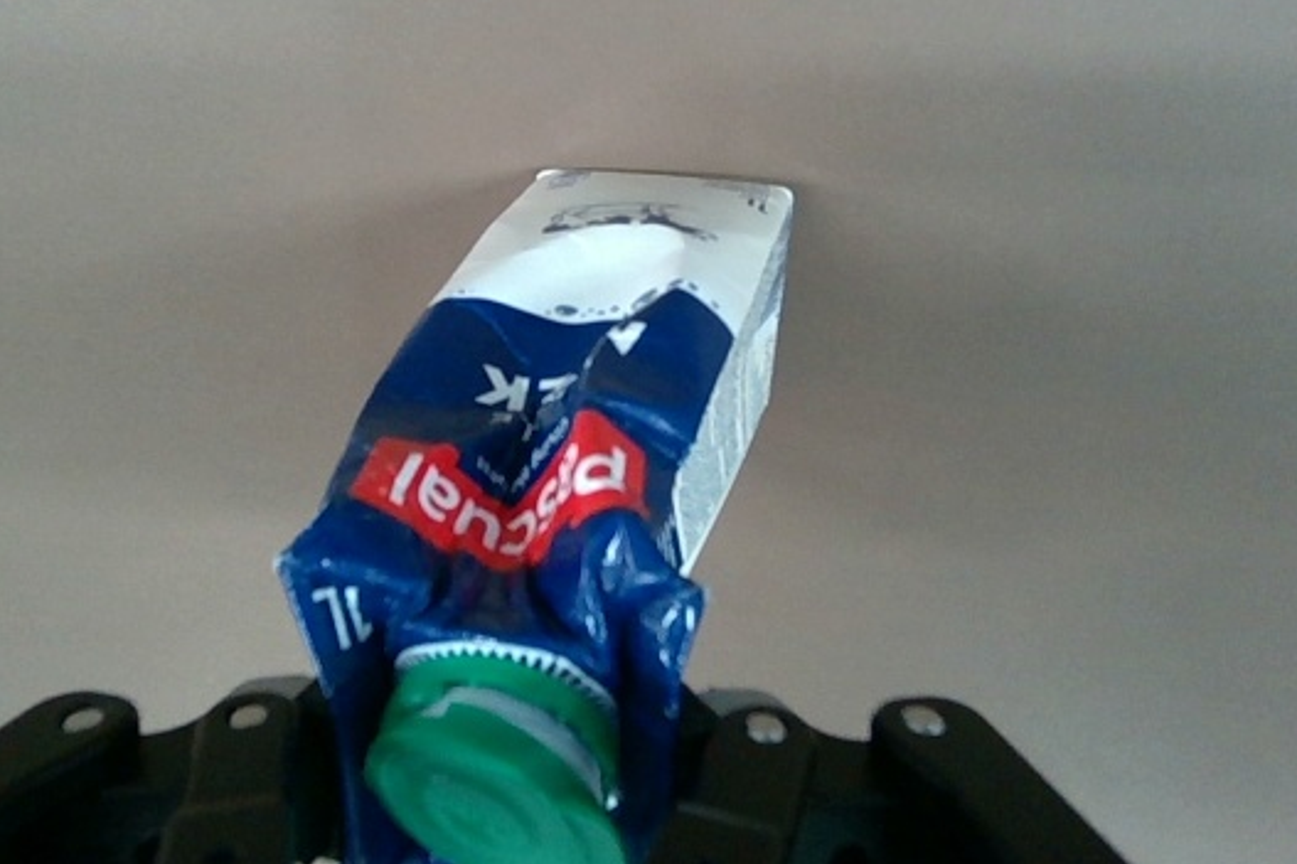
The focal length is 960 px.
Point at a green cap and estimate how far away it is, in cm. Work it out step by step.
Location: (490, 761)
Edges: (365, 768), (616, 768)
Apparent size = 616 − 365 = 251 px
True size ≈ 2.8 cm
Distance from the camera = focal length × true size ÷ apparent size = 960 × 2.8 ÷ 251 = 10.7 cm
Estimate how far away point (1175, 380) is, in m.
0.30
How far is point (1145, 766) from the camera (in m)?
0.36
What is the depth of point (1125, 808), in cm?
36.5
